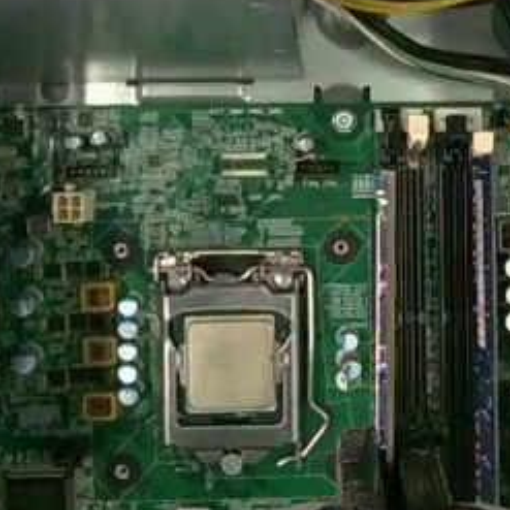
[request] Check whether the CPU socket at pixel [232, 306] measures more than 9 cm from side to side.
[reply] Nope
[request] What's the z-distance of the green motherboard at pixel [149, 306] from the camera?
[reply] 28 cm
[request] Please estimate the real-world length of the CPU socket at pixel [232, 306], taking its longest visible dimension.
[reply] 7 cm
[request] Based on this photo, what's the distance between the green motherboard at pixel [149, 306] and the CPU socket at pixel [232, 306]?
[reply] 3 cm
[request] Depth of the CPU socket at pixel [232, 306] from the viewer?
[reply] 27 cm
